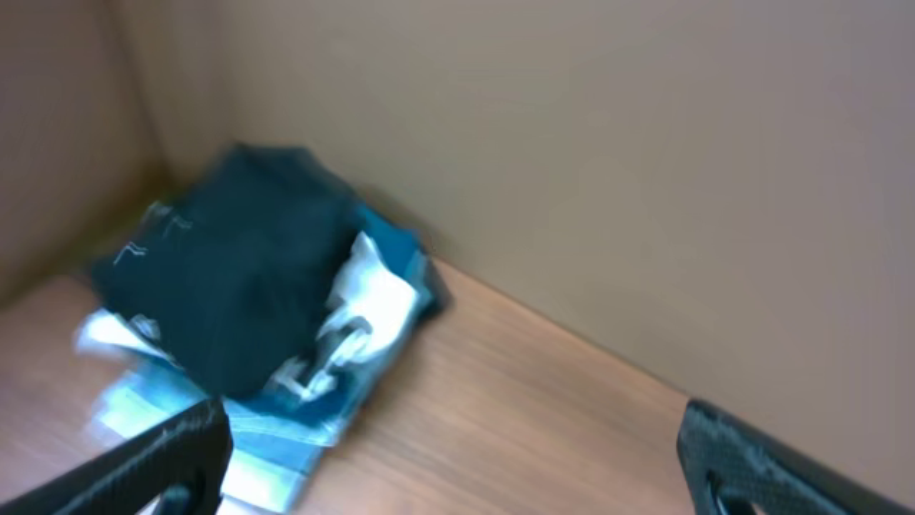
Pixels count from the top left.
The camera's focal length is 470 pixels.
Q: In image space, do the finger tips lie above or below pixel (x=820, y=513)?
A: above
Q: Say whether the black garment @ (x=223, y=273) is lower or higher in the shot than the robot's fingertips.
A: higher
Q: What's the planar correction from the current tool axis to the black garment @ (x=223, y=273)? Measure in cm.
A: left by 18.0 cm, then down by 9.4 cm
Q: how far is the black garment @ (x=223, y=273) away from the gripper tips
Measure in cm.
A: 31.5 cm
